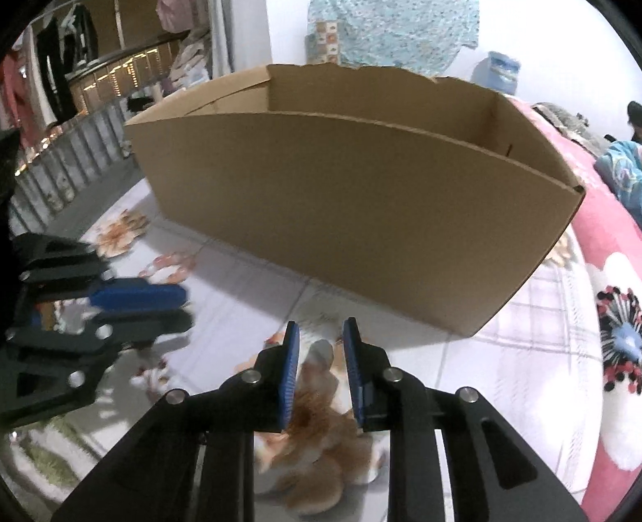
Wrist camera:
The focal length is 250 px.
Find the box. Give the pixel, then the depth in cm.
(355, 217), 11.0 centimetres
